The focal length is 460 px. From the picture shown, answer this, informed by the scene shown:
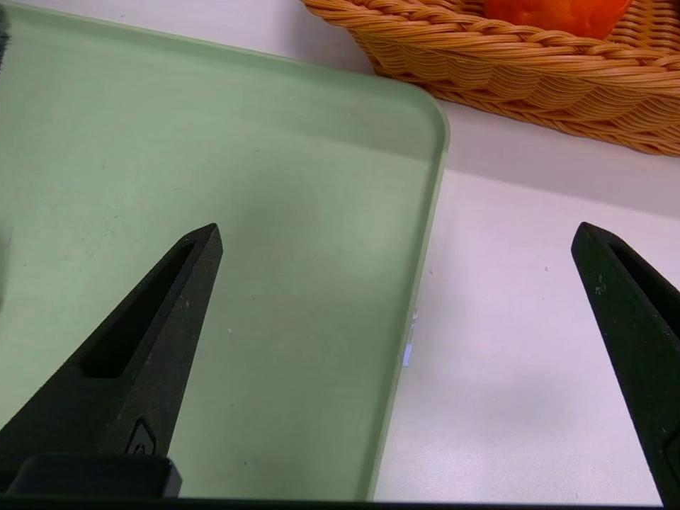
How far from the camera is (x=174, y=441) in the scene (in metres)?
0.220

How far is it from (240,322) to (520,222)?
16.1cm

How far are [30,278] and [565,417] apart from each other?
0.931 ft

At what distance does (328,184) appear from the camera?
26.0cm

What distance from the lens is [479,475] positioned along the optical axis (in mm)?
212

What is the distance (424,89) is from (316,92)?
0.065 metres

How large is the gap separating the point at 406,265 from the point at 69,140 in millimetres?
209

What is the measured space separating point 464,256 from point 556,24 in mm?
123

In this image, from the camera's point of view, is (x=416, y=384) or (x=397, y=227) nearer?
(x=416, y=384)

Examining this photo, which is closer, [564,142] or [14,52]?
[564,142]

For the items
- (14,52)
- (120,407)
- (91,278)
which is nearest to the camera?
(120,407)

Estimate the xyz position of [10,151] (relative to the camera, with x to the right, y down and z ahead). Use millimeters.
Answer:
(-192, -61, 273)

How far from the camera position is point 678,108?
20.3 centimetres

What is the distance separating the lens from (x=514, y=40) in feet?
0.605

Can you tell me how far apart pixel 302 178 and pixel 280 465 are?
149mm

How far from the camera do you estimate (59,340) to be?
23.7 centimetres

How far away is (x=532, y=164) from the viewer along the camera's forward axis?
26.2 cm

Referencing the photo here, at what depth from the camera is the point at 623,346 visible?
3.53 inches

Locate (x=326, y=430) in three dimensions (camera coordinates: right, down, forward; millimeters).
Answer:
(-6, 84, 219)

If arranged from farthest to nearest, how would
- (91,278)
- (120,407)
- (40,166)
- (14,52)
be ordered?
(14,52), (40,166), (91,278), (120,407)

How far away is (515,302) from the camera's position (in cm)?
23.7

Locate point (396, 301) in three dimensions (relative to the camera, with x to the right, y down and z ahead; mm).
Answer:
(29, 24, 238)

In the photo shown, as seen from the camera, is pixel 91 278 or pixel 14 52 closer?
pixel 91 278
